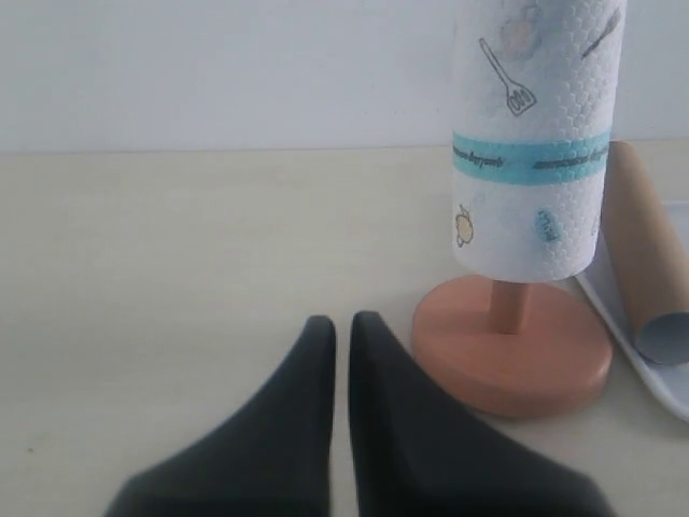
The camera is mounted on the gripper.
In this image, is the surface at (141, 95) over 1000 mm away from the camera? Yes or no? No
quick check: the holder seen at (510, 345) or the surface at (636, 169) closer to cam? The holder seen at (510, 345)
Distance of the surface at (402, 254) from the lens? 475 mm
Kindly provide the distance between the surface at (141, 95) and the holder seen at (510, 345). 499 mm
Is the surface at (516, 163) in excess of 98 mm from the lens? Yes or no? Yes
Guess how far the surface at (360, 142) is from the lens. 671 mm
